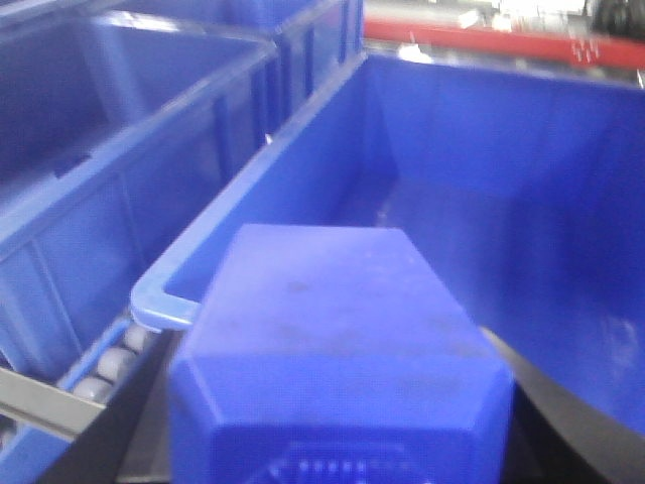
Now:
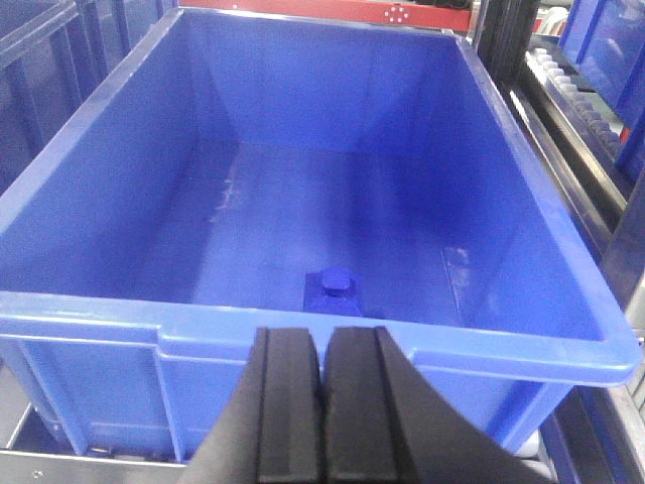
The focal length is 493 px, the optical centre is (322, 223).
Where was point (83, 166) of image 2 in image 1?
[263, 195]
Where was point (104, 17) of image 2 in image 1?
[295, 53]
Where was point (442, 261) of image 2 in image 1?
[603, 333]
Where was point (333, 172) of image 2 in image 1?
[490, 219]
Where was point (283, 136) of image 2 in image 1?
[444, 176]
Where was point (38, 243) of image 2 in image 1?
[221, 258]
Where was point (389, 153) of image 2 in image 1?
[557, 206]
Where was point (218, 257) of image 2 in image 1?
hidden
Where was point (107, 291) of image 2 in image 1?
hidden
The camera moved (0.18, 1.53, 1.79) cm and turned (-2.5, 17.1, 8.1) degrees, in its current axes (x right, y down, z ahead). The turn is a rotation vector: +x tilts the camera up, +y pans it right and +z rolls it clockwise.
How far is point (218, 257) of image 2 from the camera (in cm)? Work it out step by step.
Match in image 1: hidden, so can't triangulate
Depth by eye ≈ 50.2 cm
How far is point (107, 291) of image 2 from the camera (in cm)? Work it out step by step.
Match in image 1: hidden, so can't triangulate
Depth by eye ≈ 40.9 cm
